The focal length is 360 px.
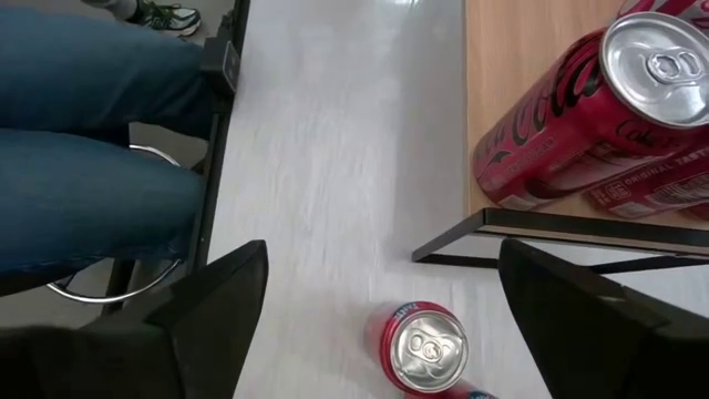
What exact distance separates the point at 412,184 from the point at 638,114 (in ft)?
0.886

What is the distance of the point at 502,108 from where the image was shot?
0.270m

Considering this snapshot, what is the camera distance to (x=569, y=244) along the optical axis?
0.763 ft

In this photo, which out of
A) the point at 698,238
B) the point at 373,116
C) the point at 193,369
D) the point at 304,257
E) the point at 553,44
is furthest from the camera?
the point at 373,116

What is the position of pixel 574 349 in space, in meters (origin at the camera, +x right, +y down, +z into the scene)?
(0.047, 0.032, 0.075)

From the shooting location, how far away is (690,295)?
396 mm

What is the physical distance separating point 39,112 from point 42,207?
0.484 ft

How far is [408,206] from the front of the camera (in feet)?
1.306

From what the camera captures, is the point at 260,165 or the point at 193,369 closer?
the point at 193,369

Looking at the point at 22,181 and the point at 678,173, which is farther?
the point at 22,181

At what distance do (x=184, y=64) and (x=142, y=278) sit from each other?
0.702 m

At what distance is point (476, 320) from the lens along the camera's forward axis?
0.368 meters

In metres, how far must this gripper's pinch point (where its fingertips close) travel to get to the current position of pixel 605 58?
0.125

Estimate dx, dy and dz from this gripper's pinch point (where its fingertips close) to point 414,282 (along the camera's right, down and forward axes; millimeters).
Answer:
(54, 67, 265)

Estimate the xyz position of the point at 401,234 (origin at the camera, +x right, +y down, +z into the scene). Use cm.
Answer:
(5.3, 3.7, 38.8)

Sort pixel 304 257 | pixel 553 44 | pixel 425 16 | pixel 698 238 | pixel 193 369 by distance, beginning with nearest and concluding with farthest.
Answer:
pixel 193 369 → pixel 698 238 → pixel 553 44 → pixel 304 257 → pixel 425 16

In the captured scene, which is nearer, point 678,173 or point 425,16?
point 678,173

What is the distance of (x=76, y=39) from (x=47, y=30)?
0.109 feet

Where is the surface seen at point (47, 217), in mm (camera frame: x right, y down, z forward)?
(-380, 22, 442)

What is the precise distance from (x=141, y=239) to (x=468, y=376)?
452 mm

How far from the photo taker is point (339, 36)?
1.505 ft

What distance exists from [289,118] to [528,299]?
0.368 metres

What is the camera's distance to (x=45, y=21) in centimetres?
48.6

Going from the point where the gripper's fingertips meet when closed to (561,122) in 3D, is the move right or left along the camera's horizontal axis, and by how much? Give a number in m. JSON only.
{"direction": "right", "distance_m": 0.086}

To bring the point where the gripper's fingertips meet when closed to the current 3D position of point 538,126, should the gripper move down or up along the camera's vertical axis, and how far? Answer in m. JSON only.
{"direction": "up", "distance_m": 0.055}

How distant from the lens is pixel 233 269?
82 millimetres

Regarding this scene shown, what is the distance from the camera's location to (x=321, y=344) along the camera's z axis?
34.8 cm
